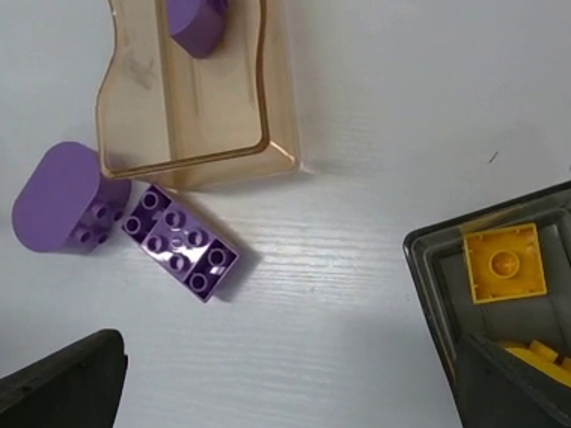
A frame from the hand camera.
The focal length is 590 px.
Query: Grasp planning: width of the studded purple brick at [161, 225]?
Result: Somewhere near 0.030 m.
Query: what depth is the studded purple brick at [161, 225] at
Result: Depth: 0.308 m.
